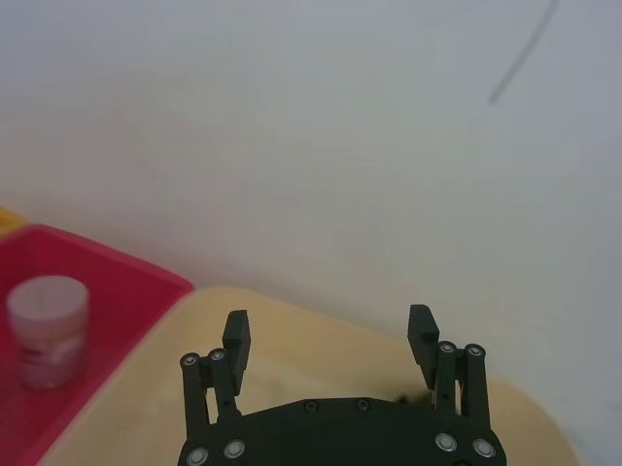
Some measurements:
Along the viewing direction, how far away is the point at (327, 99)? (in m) 0.33 meters.
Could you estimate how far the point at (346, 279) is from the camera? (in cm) 41 centimeters.
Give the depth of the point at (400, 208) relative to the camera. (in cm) 36 centimeters.
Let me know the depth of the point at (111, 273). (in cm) 35 centimeters.
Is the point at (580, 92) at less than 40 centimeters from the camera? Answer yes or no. Yes.
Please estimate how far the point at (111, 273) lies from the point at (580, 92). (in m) 0.42 meters.
